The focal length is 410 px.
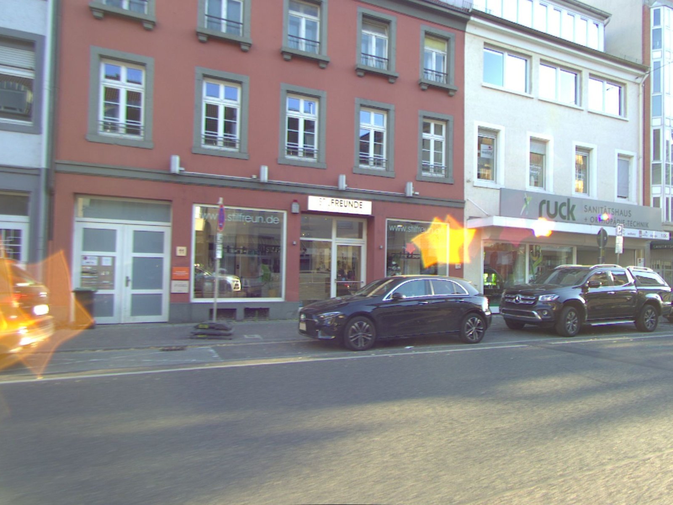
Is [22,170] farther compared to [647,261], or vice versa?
[647,261]

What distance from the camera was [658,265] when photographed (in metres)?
18.4

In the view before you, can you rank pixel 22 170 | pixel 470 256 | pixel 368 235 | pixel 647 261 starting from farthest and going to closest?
pixel 647 261
pixel 470 256
pixel 368 235
pixel 22 170

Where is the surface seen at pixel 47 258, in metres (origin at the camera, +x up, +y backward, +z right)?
(-0.13, -9.70, -6.69)

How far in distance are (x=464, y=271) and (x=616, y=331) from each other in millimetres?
4646

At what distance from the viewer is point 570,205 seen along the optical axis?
47.7 ft

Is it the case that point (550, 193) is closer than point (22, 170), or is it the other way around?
point (22, 170)

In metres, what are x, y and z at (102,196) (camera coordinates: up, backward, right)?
(1.30, -10.18, -5.68)

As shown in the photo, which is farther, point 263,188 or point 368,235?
point 368,235

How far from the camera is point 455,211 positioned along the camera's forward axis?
555 inches

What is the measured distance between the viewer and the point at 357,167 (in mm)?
12956

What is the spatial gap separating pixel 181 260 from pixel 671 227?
2017cm

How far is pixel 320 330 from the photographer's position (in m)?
7.67

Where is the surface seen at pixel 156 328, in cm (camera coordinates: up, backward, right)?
(-180, -1022, -441)

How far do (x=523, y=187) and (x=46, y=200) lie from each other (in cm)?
1481

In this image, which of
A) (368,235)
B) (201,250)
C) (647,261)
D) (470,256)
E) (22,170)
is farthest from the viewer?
(647,261)

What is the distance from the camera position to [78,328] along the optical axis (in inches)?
382

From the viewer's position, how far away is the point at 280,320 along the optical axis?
11.7 meters

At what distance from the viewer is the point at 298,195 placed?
1200 cm

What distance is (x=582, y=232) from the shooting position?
14681mm

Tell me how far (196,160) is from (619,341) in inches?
452

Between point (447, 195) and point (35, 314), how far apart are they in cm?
1165

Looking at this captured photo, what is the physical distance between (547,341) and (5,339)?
10450 mm
